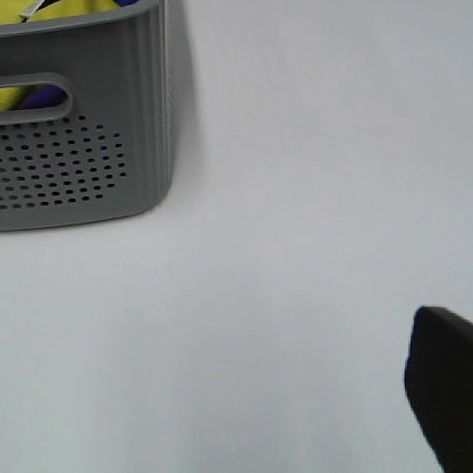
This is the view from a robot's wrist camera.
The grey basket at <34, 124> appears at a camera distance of 34.0 cm.
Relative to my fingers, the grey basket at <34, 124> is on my left.
